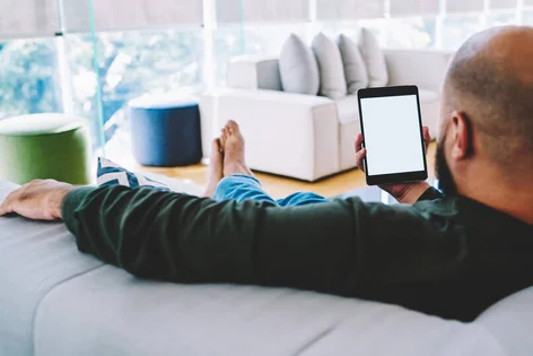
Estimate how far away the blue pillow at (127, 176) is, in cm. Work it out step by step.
Endpoints: (96, 181), (168, 186)
True span ≈ 13.3 cm
Span in pixels = sqrt((168 - 96)^2 + (186 - 181)^2) = 72 px
Focal length ≈ 660 px
Depth = focal length * true span / span in pixels = 660 * 13.3 / 72 = 121.9 cm
